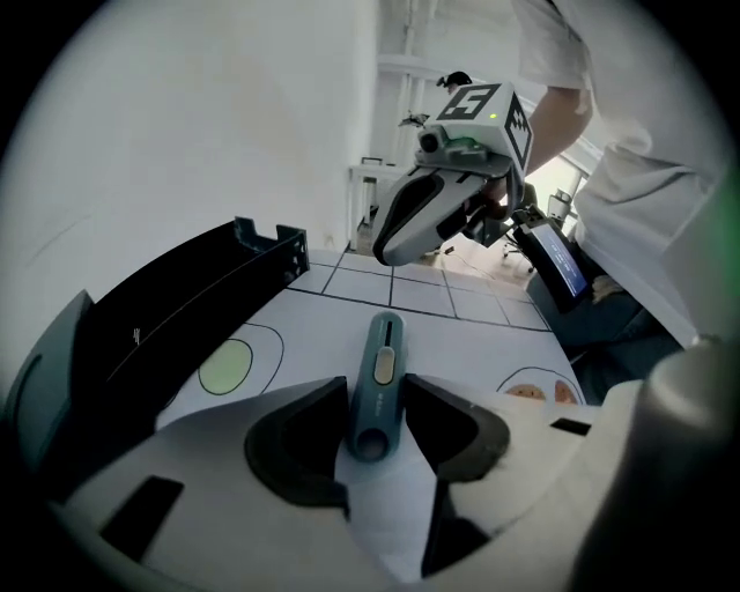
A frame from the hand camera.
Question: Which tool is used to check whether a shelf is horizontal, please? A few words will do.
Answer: A spirit level

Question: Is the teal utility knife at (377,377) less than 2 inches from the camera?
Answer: No.

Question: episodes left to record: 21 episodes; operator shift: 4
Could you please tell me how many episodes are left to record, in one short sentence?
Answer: There are 21 episodes left to record.

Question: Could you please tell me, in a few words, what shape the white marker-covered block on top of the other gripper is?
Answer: Roughly a cube

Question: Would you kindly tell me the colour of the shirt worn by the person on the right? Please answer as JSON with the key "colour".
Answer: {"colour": "white"}

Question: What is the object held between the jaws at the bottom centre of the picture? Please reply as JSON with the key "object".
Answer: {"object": "utility knife"}

